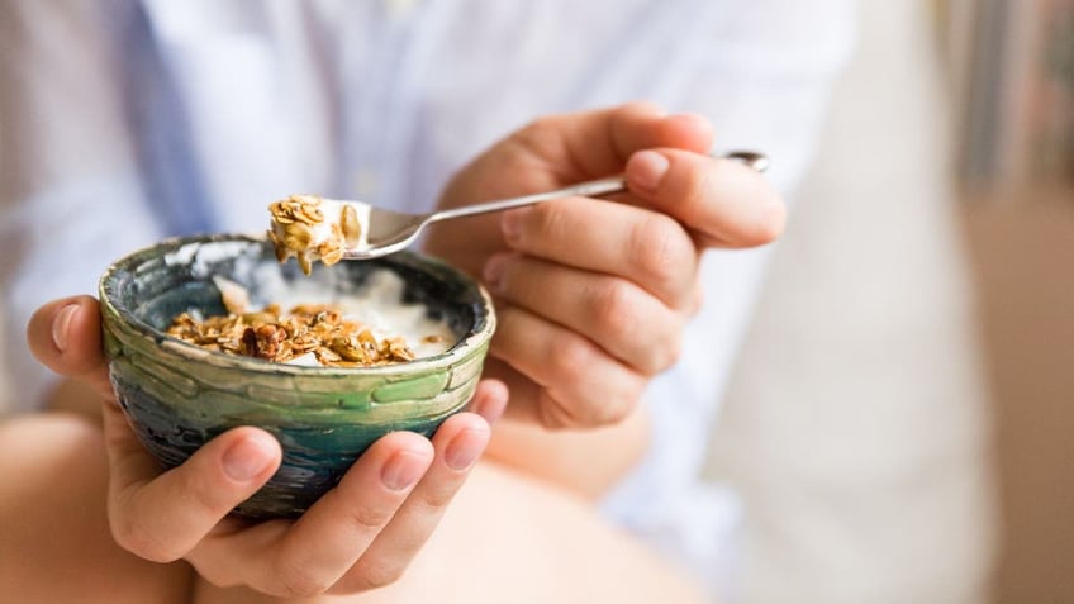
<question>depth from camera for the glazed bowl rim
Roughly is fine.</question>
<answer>17 inches</answer>
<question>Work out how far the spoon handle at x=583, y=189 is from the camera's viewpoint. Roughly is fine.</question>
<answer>22 inches</answer>
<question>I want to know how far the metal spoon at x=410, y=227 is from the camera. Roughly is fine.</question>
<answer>21 inches</answer>
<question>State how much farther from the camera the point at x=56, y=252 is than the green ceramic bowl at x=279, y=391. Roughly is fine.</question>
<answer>9 inches</answer>
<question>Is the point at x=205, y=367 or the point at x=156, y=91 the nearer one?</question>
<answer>the point at x=205, y=367</answer>
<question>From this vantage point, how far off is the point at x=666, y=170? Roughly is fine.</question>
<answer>21 inches</answer>
